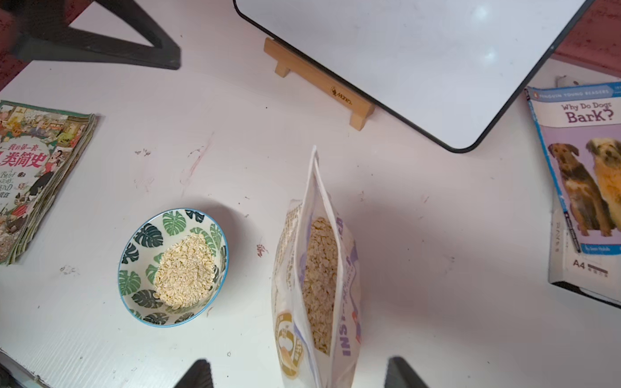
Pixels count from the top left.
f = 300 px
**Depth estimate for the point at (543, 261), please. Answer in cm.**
37.7 centimetres

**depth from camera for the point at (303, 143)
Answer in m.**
0.448 metres

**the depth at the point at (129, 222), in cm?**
39.4 centimetres

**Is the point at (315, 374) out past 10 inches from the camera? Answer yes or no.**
No

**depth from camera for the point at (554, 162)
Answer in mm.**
401 millimetres

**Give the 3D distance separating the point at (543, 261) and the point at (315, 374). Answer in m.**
0.353 metres

